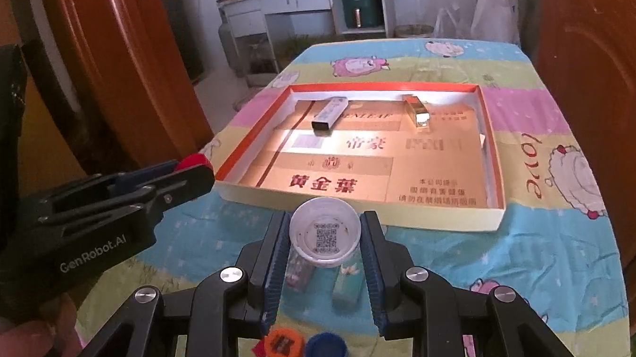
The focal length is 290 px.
### Which would a tape measure from the camera show a bigger reading for, the white bottle cap at 326,228 or the blue cap at 326,351?
the blue cap

### If you cropped rows off the top of the photo one at a time, which of the blue cap at 326,351 or the white bottle cap at 326,228 would disappear first?
the white bottle cap

### Suppose the wrist-camera picture is spun 180 degrees. Of the orange cap at 284,343 or the white bottle cap at 326,228, which ends up closer to the image's top?
the orange cap

